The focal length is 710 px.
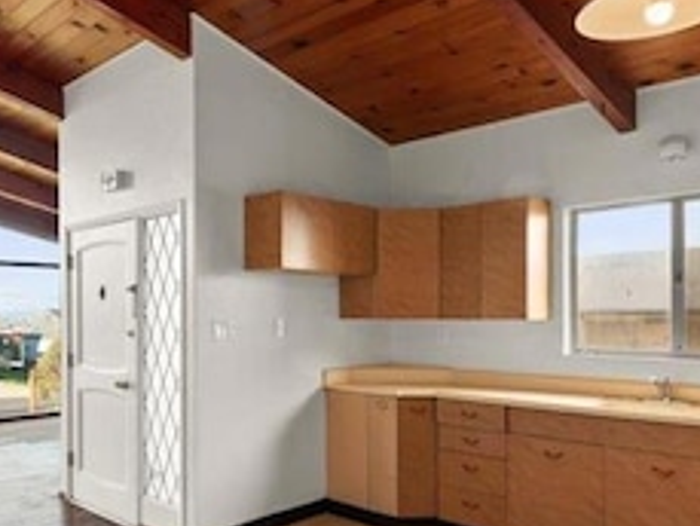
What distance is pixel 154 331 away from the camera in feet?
14.5

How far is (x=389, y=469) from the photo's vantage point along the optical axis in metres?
4.54

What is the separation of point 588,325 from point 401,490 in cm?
158

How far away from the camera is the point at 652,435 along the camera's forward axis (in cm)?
372

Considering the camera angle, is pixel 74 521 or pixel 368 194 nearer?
pixel 74 521

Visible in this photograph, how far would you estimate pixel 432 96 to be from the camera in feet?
15.9

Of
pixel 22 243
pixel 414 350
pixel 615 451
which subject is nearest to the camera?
pixel 615 451

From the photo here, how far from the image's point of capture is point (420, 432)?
4.57 meters

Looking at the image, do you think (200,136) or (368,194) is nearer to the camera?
(200,136)

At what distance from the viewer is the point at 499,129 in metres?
5.09

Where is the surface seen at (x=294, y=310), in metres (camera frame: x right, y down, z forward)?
(-0.41, 0.34, 4.83)

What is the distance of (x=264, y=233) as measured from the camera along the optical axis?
4.39 meters

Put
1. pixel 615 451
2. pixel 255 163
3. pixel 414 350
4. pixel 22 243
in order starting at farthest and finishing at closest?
pixel 22 243, pixel 414 350, pixel 255 163, pixel 615 451

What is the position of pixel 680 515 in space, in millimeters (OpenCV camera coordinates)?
(1556, 1239, 3582)

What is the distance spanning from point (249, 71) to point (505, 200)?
6.01ft

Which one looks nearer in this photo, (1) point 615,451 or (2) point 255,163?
(1) point 615,451

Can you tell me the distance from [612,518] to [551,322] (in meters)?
1.40

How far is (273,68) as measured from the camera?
4.74 metres

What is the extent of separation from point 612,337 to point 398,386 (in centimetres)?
139

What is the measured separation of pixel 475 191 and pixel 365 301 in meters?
1.08

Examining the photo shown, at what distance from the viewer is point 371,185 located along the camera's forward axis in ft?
18.0

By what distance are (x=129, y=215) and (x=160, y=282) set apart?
0.51 metres

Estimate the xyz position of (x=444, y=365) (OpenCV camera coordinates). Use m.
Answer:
(0.64, 0.77, 5.25)
